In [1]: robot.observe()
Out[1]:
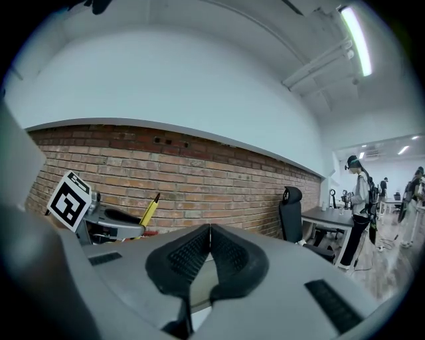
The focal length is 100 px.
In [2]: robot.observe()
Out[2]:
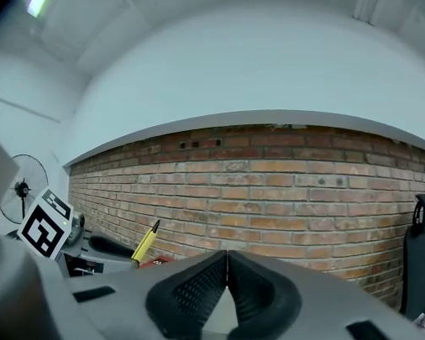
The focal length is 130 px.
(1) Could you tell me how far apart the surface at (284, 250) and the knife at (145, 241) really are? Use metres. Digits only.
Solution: 0.475
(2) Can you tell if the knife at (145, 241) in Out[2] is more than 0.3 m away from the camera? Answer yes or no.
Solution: no
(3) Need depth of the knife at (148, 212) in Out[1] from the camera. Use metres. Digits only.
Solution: 0.194
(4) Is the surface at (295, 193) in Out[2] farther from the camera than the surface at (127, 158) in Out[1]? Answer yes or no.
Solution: no
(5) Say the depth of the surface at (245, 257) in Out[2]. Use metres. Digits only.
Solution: 0.084
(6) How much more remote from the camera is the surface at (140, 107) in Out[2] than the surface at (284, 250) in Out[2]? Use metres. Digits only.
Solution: 0.270
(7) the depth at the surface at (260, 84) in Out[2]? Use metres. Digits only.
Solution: 0.415
